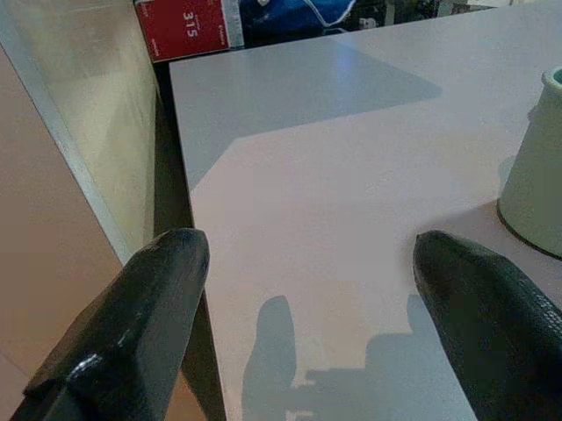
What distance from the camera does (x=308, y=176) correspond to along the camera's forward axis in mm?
298

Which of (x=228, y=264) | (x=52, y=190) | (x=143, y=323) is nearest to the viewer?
(x=143, y=323)

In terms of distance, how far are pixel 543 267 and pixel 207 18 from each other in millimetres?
703

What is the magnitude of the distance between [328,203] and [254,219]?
56mm

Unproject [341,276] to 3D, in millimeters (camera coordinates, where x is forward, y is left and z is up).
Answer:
(209, -32, -38)

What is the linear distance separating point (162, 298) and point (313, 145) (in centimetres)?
28.8

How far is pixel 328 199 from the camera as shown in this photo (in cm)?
27.0

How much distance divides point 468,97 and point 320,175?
21.6cm

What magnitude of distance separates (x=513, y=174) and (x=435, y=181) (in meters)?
0.054

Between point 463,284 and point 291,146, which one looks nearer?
point 463,284

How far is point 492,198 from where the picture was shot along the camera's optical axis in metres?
0.250

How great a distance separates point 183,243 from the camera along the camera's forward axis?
8.8 centimetres

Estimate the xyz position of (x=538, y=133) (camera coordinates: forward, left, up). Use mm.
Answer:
(200, -141, 44)

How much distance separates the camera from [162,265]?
0.248 ft

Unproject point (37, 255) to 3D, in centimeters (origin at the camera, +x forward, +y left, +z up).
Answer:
(19.9, 14.0, -2.4)

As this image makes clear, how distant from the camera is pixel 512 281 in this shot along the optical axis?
70 millimetres

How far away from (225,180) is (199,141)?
3.55 inches

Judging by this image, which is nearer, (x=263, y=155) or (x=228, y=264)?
(x=228, y=264)

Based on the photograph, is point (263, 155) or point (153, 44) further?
point (153, 44)

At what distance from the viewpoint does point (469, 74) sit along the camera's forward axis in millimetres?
448

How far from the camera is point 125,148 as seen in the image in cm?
30.4

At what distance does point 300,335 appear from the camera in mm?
182

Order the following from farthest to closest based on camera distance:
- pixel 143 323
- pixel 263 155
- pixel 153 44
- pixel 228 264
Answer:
1. pixel 153 44
2. pixel 263 155
3. pixel 228 264
4. pixel 143 323
